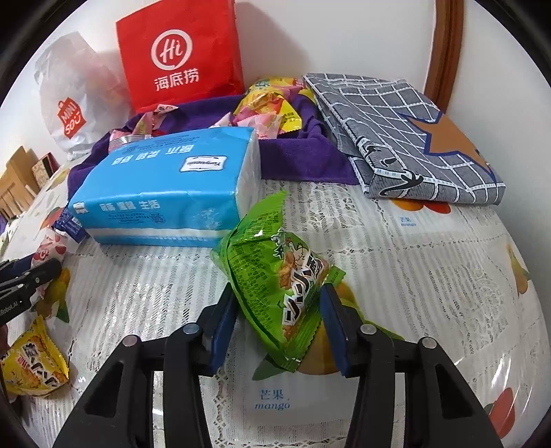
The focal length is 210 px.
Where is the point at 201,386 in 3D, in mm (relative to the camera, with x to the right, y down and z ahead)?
(-41, 79, 85)

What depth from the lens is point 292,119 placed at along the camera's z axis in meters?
0.21

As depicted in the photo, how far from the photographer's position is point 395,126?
0.25 m

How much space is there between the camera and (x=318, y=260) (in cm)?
11.8

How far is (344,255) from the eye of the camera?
0.14 m

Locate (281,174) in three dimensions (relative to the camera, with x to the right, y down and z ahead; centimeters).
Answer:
(0.2, -5.7, 19.2)

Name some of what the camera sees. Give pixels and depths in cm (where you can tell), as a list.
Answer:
- green snack bag (275, 275): 9.4 cm
- yellow snack bag (32, 365)

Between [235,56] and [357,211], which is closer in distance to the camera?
[357,211]

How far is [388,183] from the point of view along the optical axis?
154 mm

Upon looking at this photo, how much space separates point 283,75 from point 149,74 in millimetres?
281

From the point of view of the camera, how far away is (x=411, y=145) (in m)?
0.21

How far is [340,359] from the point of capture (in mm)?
68

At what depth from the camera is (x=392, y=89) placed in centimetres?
29.5

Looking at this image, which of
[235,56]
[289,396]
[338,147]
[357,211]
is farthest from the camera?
[235,56]

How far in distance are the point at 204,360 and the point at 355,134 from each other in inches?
8.10

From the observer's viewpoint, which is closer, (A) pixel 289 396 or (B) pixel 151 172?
(A) pixel 289 396

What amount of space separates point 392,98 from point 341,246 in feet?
1.14

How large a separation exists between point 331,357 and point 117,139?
0.975 ft
